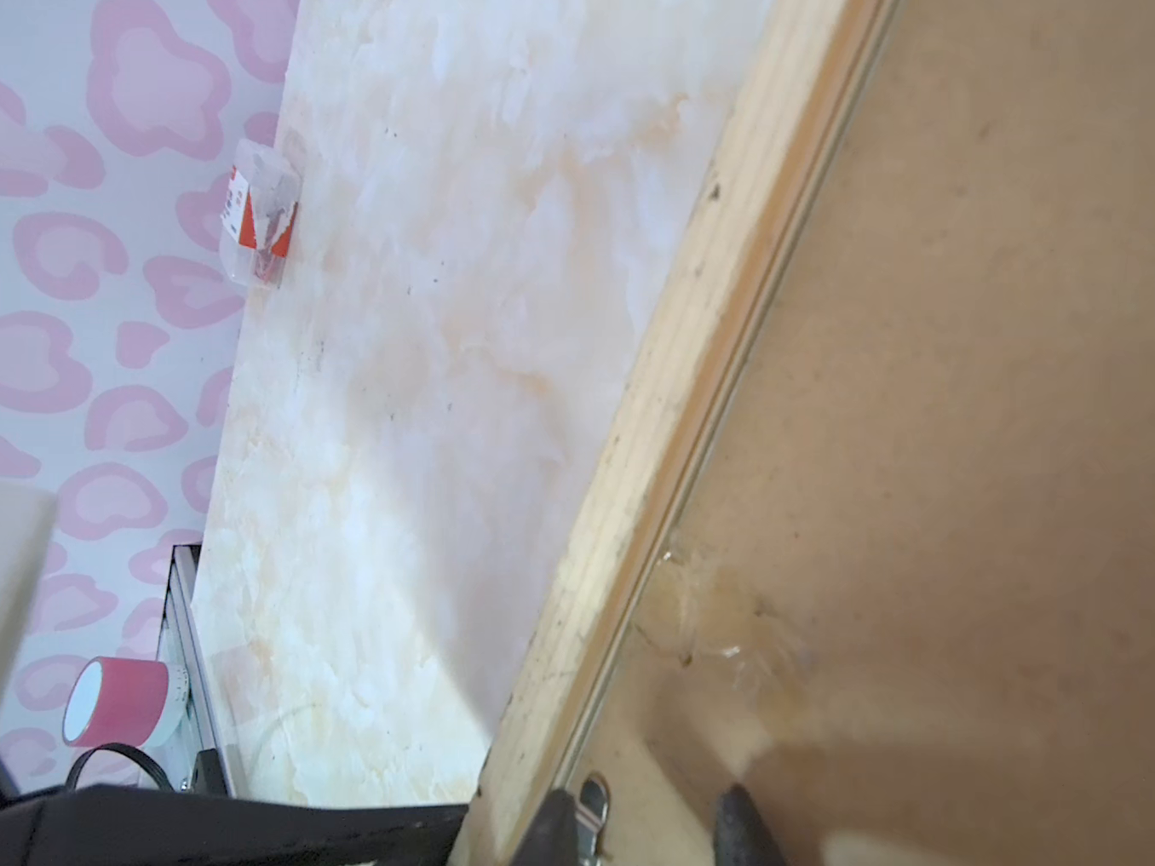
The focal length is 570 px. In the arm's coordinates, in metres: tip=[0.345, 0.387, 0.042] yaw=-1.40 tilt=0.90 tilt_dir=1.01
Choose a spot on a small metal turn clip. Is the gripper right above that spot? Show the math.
Small metal turn clip: at (594, 810)
Spot straight below the gripper: (697, 790)
Gap right in the image ~ -0.025 m
Gap up in the image ~ -0.009 m
Image right, in the arm's axes = (cos(yaw), sin(yaw)) = (cos(-1.40), sin(-1.40)) = (0.170, -0.985)
Image up, in the arm's axes = (-sin(yaw), cos(yaw)) = (0.985, 0.170)
Move = gap right * image right + gap up * image up = -0.025 * (0.170, -0.985) + (-0.009) * (0.985, 0.170) = (-0.013, 0.023) m
Goal = tip + move = (0.345, 0.387) + (-0.013, 0.023) = (0.332, 0.410) m
Length of the move = sqrt((-0.013)**2 + 0.023**2) = 0.026 m
Lined up (within 0.02 m)? 0.026 >= 0.02, so no
